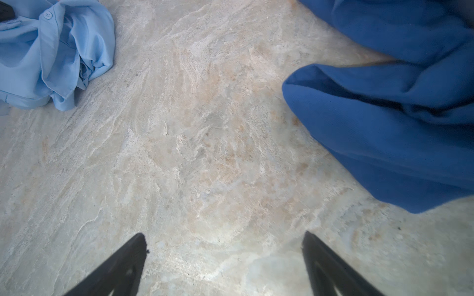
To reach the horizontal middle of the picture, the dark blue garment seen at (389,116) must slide left.
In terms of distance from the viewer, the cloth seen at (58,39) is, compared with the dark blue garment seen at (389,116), farther.
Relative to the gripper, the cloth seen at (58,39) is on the left.
